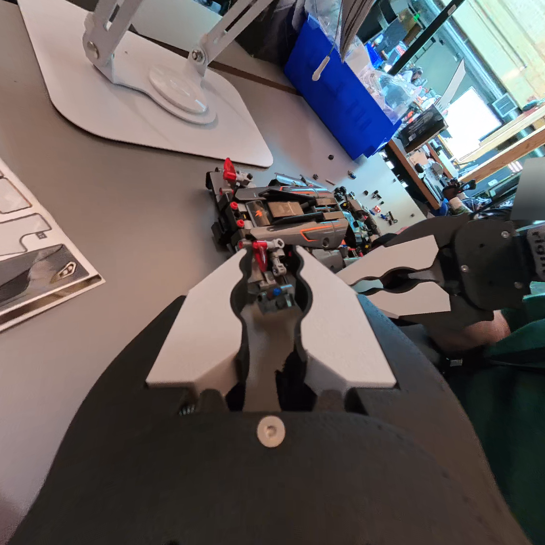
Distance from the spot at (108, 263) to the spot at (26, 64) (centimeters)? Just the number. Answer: 17.0
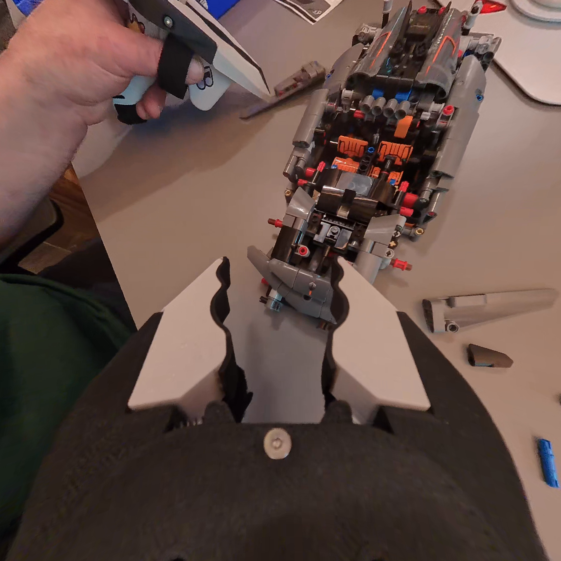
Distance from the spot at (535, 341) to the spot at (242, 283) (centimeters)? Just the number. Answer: 21.5
